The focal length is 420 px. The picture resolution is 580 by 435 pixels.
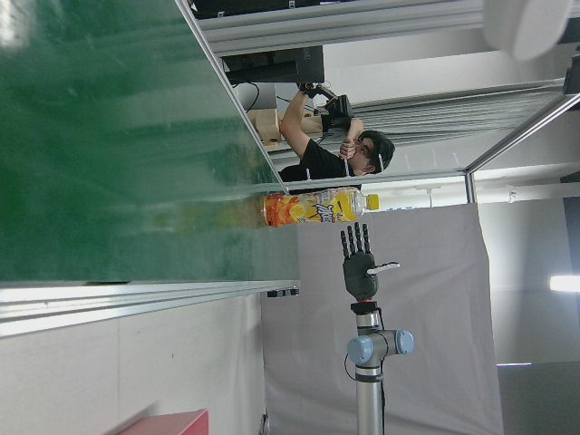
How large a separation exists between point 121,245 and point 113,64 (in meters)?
0.105

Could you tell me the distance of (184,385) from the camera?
861mm

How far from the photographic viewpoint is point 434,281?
5.535ft

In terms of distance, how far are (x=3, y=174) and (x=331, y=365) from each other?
1654mm

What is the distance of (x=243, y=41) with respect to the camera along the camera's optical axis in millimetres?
696

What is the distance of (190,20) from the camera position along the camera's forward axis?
392 mm

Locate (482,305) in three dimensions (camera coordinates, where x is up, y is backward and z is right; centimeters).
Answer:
(-35.2, -165.3, 75.7)

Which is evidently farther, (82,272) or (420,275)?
(420,275)

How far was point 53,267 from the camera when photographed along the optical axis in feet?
0.596

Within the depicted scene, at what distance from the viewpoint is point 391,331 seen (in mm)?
1294

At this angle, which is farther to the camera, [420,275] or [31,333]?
[420,275]

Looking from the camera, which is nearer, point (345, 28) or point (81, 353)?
point (81, 353)

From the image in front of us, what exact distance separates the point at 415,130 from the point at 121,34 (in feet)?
9.826

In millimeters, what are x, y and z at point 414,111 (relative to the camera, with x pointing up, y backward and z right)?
(709, -2797, 825)

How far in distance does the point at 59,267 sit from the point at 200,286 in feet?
0.668

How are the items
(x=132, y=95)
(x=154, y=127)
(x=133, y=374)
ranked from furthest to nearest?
(x=133, y=374), (x=154, y=127), (x=132, y=95)

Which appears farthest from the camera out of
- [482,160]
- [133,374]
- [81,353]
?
[482,160]

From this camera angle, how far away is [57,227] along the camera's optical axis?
185 mm

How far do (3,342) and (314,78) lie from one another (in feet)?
3.963

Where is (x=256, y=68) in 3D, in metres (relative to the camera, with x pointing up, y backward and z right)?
(0.443, -1.247, -0.102)

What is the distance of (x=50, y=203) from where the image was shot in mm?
181

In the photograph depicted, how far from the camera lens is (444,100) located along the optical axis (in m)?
2.671

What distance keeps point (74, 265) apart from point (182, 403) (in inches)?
29.46
